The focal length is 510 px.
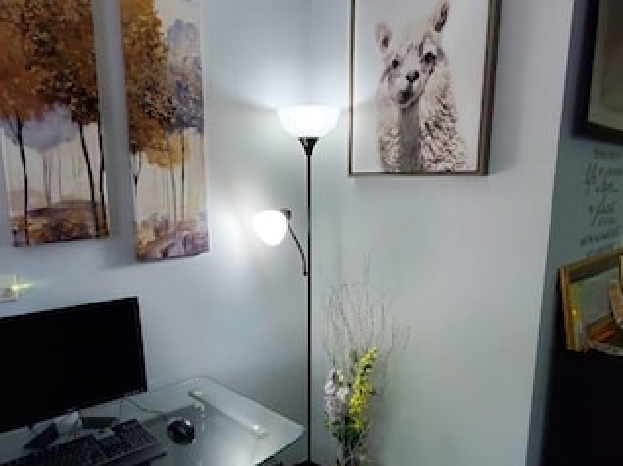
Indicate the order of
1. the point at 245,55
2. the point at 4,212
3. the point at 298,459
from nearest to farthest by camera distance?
the point at 4,212 → the point at 245,55 → the point at 298,459

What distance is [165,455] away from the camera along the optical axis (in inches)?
57.7

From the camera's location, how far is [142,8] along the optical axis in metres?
1.75

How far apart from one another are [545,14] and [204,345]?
64.6 inches

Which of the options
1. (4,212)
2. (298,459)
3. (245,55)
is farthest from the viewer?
(298,459)

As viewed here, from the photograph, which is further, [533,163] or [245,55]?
[245,55]

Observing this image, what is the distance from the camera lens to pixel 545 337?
69.8 inches

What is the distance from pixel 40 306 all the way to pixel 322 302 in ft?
4.15

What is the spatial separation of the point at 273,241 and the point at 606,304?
1.36 meters

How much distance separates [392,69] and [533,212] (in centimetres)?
76

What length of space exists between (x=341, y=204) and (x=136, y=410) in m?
1.22

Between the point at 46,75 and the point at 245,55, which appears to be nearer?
the point at 46,75

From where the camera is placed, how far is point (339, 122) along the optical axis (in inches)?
89.4

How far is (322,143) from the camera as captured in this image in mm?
2351

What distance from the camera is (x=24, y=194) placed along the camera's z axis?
1504mm

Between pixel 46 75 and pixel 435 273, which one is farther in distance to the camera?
pixel 435 273

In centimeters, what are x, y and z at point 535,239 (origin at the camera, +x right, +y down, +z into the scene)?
(72, 4, 171)

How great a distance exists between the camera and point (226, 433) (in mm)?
1605

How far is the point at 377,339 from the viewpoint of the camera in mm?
2225

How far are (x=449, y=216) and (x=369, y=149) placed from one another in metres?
0.44

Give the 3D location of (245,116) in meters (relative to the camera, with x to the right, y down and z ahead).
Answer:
(-0.28, -0.46, 2.11)

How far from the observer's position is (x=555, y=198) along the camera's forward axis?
5.57 ft

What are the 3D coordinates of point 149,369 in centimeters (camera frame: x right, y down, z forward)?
(-62, 52, 184)
